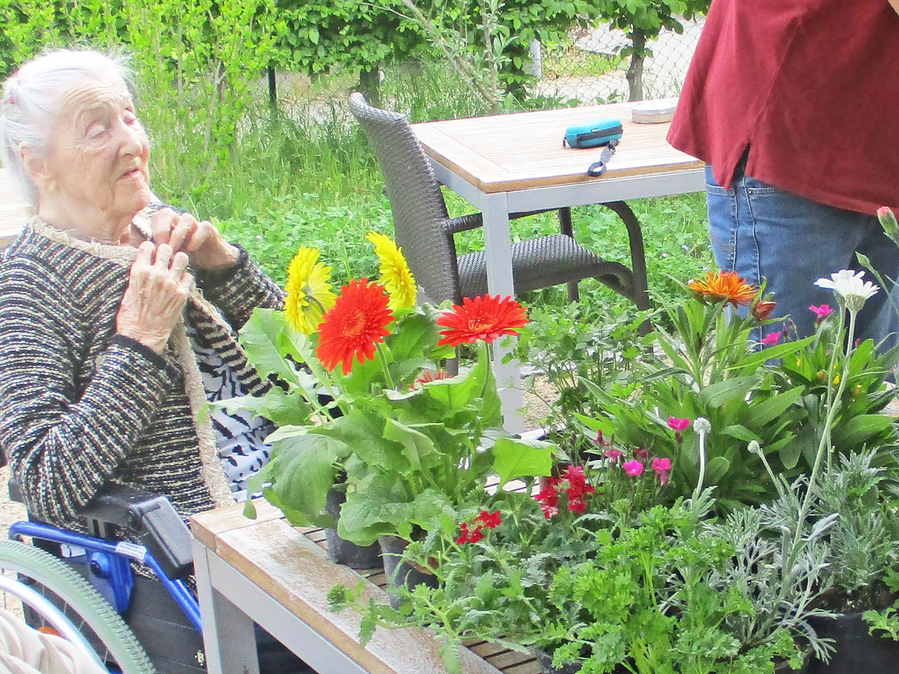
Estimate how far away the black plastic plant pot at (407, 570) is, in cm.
150.5
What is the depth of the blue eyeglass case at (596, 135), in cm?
399.0
